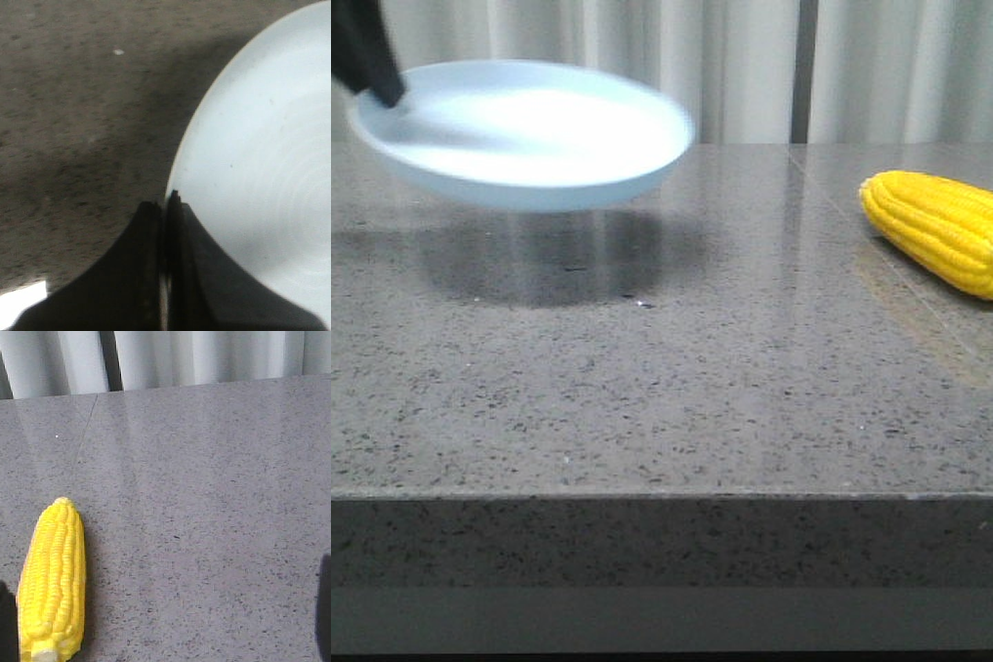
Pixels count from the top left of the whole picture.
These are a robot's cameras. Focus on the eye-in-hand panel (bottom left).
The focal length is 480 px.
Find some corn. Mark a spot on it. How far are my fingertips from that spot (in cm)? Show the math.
Where the fingertips would meet: at (173, 611), depth ≈ 11.7 cm
Corn: at (54, 584), depth ≈ 34.3 cm
Forward = object depth - fingertip depth = 34.3 - 11.7 = 22.6 cm
Right of the fingertips ≈ -7.9 cm
Down from the fingertips ≈ 4.2 cm
Total distance = sqrt(forward^2 + right^2 + down^2) = sqrt(22.6^2 + (-7.9)^2 + 4.2^2) = 24.3 cm
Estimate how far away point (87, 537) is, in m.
0.456
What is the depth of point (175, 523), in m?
0.460
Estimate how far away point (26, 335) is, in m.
0.728
